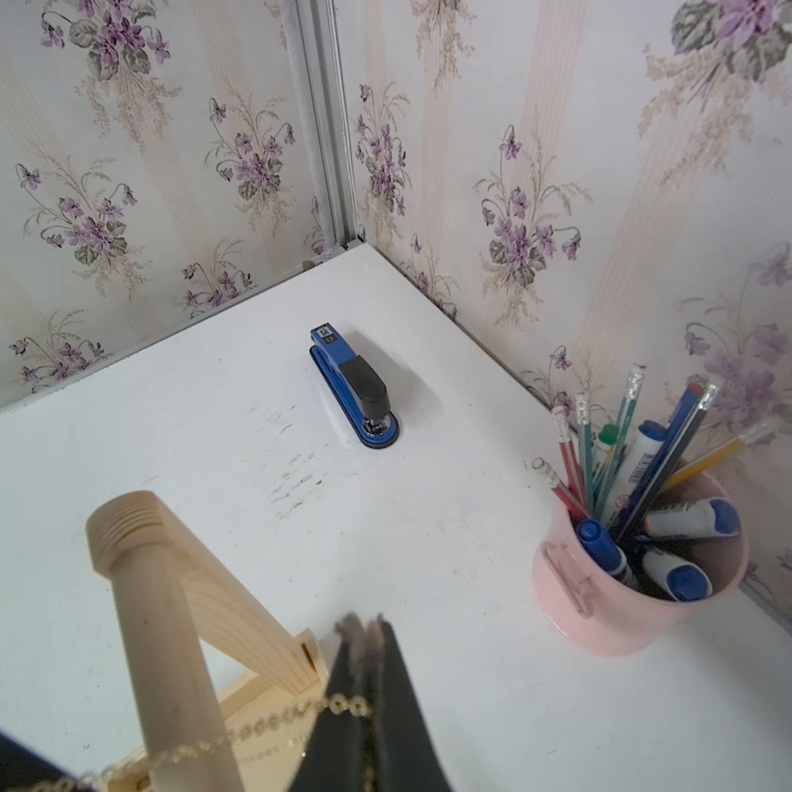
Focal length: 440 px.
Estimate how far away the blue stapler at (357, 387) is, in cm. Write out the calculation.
Actual span ≈ 14.4 cm
Opposite edges: (322, 325), (389, 443)
Apparent span = √((389 - 322)² + (443 - 325)²) = 136 px
Distance = focal length · actual span / apparent span = 440 · 14.4 / 136 = 46.6 cm
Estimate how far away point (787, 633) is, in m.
0.31
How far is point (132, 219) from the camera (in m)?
0.55
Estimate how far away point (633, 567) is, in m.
0.28
